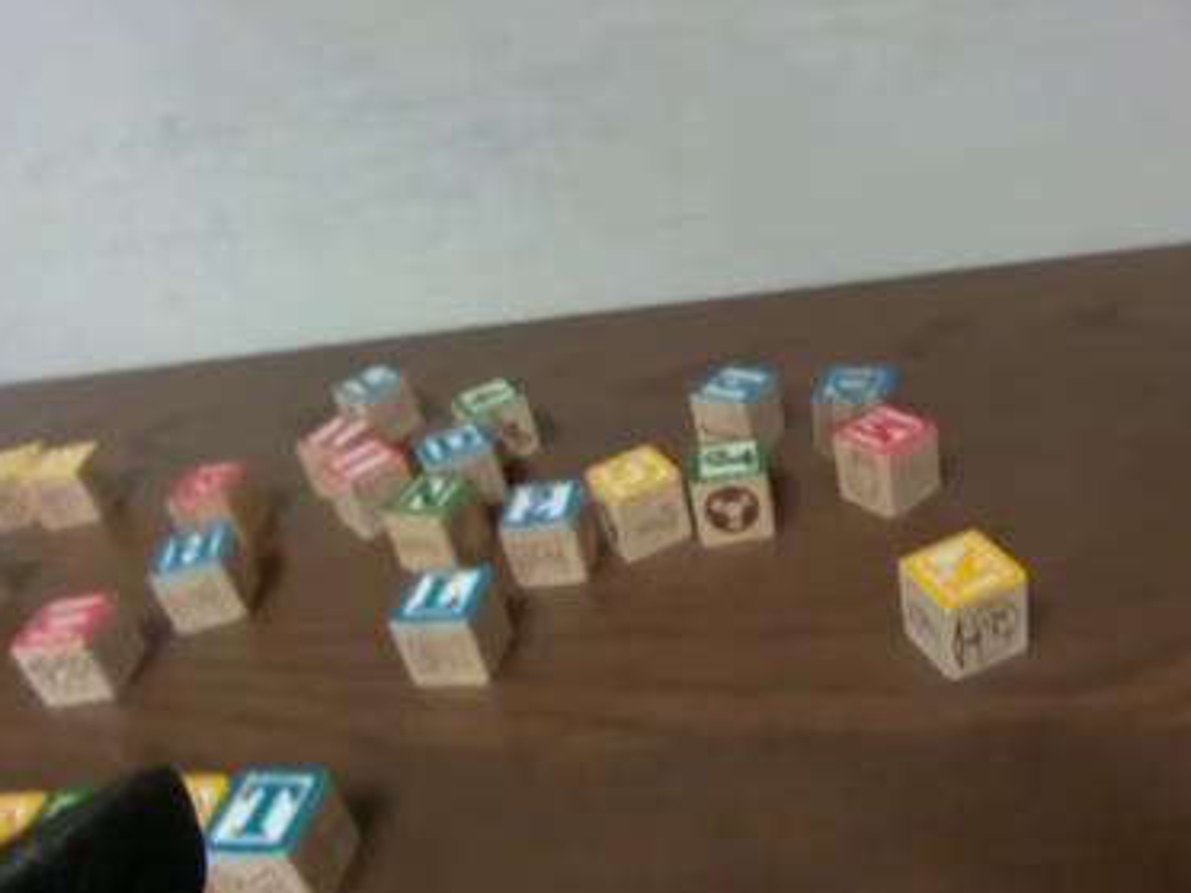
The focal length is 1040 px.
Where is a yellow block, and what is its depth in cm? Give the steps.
Position in the image: (958, 568)
Edges: (922, 586), (1002, 554)
Apparent size = sqrt((1002 - 922)**2 + (586 - 554)**2) = 86 px
Actual size ~ 2.9 cm
Distance = focal length * actual size / apparent size = 1040 * 2.9 / 86 = 35.1 cm
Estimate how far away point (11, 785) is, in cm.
36.8
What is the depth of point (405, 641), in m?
0.364
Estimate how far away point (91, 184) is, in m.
0.638
